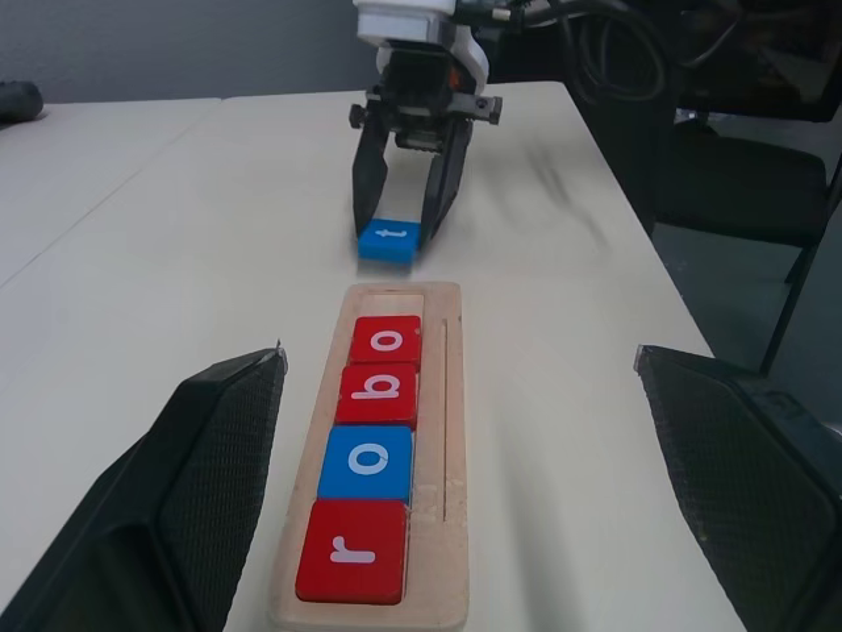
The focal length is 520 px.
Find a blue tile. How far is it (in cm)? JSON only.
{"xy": [366, 464], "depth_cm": 18.1}
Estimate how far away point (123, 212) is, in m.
0.379
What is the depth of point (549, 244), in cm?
31.1
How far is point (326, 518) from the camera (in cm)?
16.6
